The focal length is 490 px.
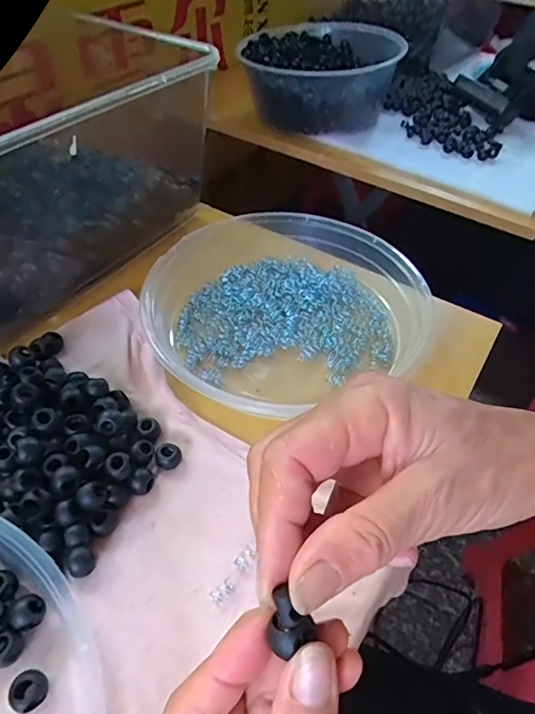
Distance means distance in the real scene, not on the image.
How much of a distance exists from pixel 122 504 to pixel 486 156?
629 mm

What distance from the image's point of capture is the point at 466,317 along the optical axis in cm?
39.1

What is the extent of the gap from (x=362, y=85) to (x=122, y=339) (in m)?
0.501

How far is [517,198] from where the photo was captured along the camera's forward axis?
68.1cm

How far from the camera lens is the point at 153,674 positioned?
22.5 cm

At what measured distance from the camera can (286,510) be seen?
16.0 centimetres

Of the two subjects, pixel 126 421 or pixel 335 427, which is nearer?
pixel 335 427

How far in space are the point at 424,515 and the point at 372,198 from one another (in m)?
0.744

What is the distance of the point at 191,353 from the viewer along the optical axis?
1.158 ft

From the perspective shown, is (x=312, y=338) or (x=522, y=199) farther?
(x=522, y=199)

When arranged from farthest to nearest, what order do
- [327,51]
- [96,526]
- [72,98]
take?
[327,51]
[72,98]
[96,526]

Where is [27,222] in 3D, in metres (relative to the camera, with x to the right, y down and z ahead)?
(-0.198, -0.111, 0.401)

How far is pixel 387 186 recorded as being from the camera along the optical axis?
635mm

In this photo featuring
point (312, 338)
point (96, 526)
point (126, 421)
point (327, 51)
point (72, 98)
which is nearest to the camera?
point (96, 526)

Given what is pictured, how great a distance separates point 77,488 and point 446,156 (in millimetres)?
623

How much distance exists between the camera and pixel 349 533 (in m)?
0.155

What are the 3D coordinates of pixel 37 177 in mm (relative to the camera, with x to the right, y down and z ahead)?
(-203, -158, 427)

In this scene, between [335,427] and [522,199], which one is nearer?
[335,427]

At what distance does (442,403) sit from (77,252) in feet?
0.970

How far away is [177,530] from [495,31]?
145.5cm

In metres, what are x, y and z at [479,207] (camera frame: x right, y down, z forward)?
(0.260, -0.183, 0.596)

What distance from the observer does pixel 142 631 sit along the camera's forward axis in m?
0.237

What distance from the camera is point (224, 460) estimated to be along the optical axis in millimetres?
299
